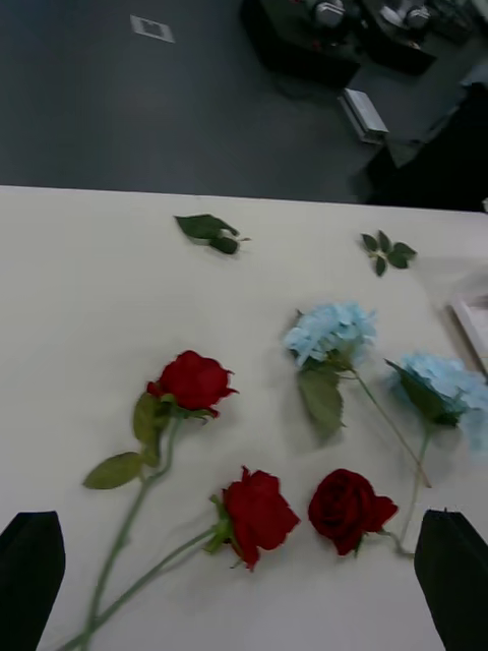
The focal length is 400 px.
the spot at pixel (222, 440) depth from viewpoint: 47.2 cm.
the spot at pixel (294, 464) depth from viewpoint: 49.8 cm.
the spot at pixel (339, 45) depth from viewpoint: 255.9 cm.
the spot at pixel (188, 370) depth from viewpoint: 42.2 cm.
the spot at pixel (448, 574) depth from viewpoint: 9.0 cm.
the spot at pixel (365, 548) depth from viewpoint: 48.8 cm.
